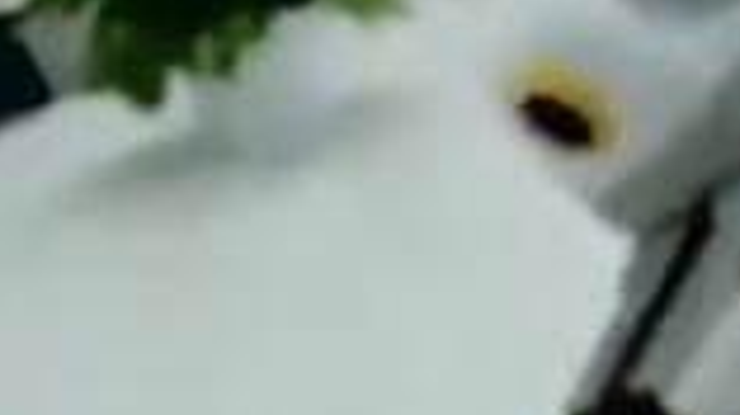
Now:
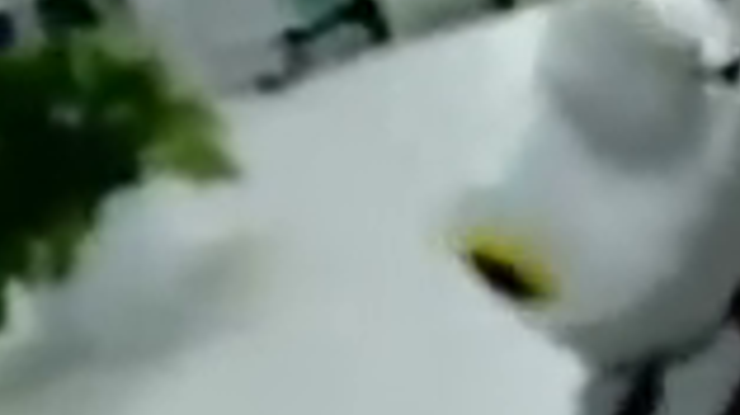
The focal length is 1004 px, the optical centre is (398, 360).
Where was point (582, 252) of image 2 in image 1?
moved
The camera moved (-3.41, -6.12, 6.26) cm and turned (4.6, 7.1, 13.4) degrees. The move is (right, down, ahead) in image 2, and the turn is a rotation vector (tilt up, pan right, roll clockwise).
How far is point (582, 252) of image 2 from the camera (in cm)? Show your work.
Match in image 1: it moved, so can't triangulate
Depth by eye ≈ 21.8 cm
